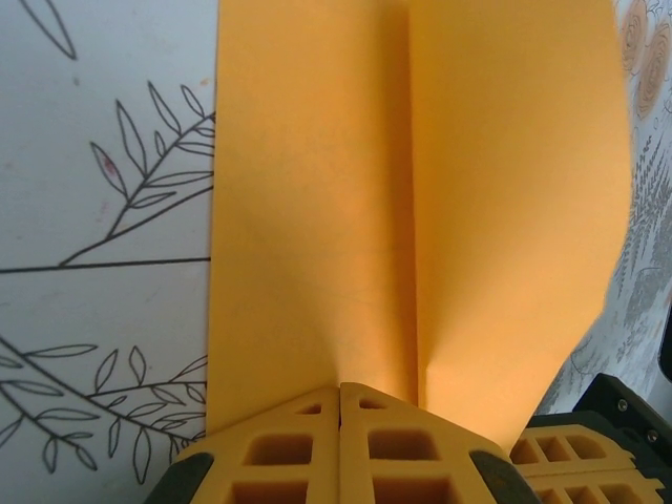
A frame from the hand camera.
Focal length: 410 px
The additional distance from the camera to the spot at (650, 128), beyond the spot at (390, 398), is 0.121 metres.
